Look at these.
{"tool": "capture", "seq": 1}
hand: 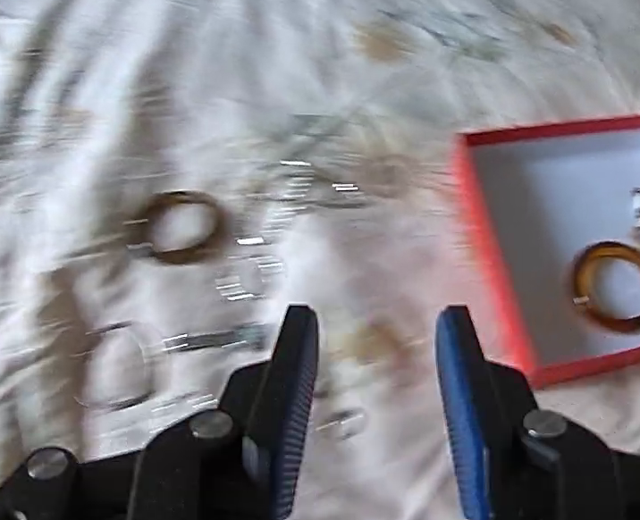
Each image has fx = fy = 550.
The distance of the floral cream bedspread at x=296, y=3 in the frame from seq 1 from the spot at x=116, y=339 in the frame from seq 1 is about 47.6 cm.
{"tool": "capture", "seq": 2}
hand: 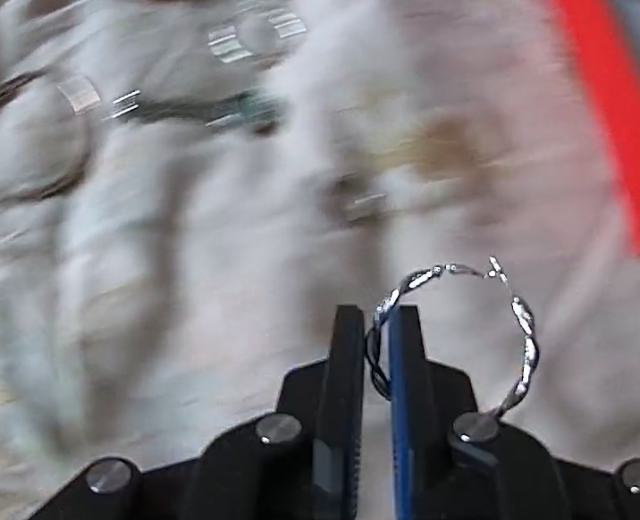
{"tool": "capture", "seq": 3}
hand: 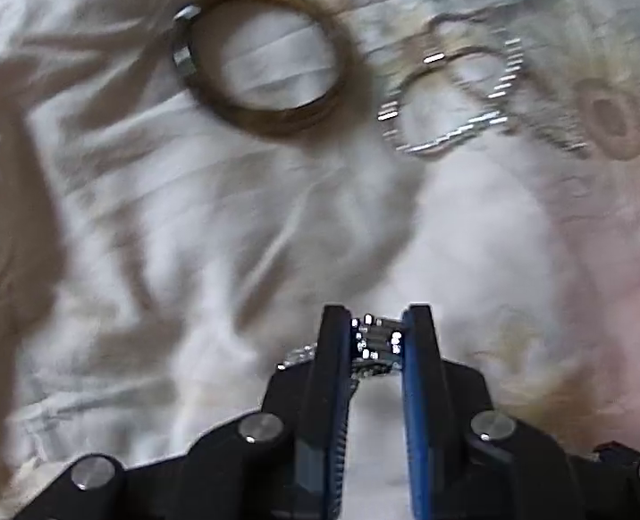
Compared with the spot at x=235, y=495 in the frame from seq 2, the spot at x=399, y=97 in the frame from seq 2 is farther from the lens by 17.2 cm.
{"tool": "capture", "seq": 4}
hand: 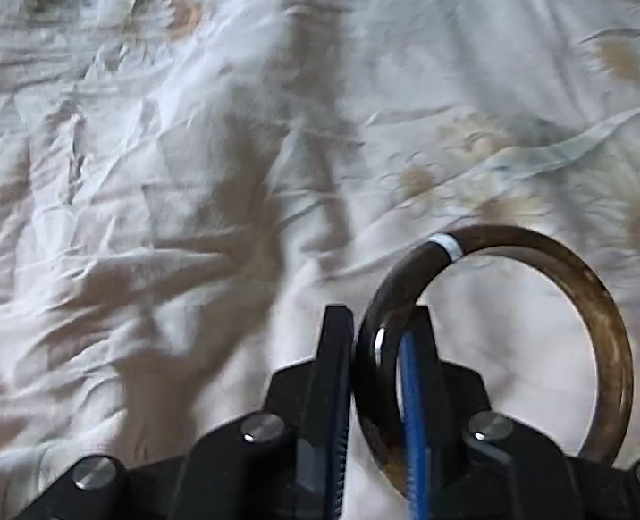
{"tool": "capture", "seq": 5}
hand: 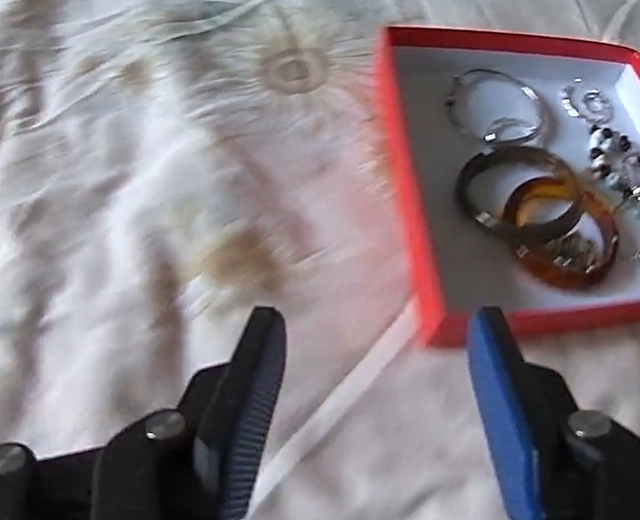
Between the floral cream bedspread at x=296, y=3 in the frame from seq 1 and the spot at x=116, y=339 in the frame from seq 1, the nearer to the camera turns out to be the spot at x=116, y=339 in the frame from seq 1.
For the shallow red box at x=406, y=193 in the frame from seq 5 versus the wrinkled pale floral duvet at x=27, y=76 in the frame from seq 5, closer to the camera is the shallow red box.
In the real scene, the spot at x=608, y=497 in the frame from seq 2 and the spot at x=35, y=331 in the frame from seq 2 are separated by 18.7 cm, point to point.
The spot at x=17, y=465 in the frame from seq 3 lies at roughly 16.3 cm from the camera.
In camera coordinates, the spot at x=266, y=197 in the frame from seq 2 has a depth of 22.0 cm.
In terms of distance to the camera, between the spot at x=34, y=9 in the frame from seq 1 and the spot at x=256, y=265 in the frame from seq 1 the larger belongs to the spot at x=34, y=9 in the frame from seq 1.
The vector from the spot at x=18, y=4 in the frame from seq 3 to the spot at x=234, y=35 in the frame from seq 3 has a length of 9.4 cm.
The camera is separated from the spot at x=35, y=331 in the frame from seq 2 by 18.4 cm.
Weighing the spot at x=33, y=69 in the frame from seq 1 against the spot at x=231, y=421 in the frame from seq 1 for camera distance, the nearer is the spot at x=231, y=421 in the frame from seq 1.
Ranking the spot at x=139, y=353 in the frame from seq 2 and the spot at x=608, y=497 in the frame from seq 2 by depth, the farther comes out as the spot at x=139, y=353 in the frame from seq 2.
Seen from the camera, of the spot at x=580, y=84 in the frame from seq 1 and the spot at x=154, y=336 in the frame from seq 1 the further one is the spot at x=580, y=84 in the frame from seq 1.
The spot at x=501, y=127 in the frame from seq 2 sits 25.0 cm from the camera.
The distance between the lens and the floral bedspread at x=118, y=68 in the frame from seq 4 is 31.3 cm.
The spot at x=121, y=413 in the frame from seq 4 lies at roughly 19.0 cm from the camera.
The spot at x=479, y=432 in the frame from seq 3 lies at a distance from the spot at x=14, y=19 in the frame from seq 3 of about 20.6 cm.
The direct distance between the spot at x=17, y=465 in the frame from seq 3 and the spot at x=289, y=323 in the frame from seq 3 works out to 11.5 cm.
